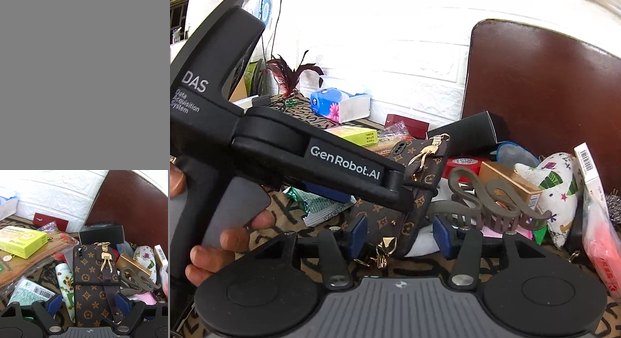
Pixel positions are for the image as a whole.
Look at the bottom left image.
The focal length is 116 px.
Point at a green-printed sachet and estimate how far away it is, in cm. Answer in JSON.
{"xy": [30, 294], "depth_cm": 12.7}
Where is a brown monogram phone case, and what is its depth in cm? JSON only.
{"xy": [93, 286], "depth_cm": 16.2}
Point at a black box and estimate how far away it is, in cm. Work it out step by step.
Location: (101, 234)
Endpoints: (78, 235), (124, 232)
Apparent size = √((124 - 78)² + (235 - 232)²) = 46 px
Real size ≈ 10.3 cm
Distance = focal length × real size / apparent size = 116 × 10.3 / 46 = 26.0 cm
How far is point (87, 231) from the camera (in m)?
0.248
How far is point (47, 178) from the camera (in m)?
0.246
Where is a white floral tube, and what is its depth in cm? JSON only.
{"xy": [65, 284], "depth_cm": 18.3}
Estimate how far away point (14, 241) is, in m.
0.160
